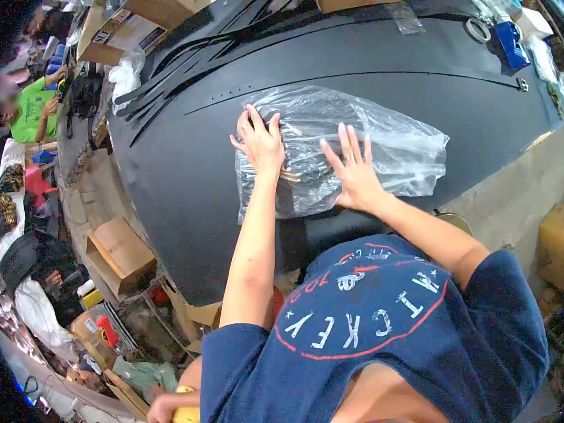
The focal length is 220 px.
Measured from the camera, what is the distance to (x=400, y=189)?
0.41m

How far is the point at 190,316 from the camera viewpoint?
1315 mm

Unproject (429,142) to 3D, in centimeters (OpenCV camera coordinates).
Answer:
(31.2, -14.9, 36.7)

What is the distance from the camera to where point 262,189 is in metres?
0.39

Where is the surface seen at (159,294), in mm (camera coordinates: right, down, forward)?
(-904, 599, 1312)

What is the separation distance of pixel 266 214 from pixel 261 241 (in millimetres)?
50

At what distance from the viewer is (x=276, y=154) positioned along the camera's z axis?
398mm

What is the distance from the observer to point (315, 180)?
42.6 centimetres

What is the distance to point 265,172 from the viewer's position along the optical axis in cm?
39.5

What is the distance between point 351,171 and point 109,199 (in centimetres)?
173.9

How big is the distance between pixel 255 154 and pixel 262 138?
32mm

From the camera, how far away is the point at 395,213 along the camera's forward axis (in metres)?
0.35

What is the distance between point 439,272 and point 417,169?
0.875ft

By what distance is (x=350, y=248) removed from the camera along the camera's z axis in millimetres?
372

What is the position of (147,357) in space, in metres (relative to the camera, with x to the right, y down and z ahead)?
(-0.865, 0.902, 0.919)

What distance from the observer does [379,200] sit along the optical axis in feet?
1.20

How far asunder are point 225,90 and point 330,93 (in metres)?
0.25
